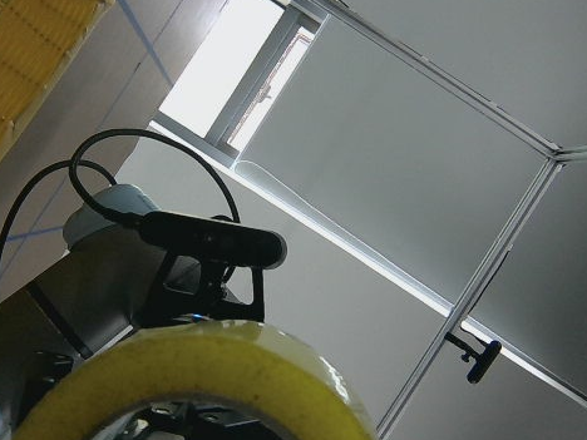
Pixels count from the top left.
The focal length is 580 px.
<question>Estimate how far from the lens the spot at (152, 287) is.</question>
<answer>346 millimetres.</answer>
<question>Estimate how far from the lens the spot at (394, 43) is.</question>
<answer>1451 millimetres.</answer>
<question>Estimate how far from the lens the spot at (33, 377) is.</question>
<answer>283 millimetres.</answer>
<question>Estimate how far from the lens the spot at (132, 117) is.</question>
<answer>1162 millimetres.</answer>
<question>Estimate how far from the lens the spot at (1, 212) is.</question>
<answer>797 millimetres.</answer>
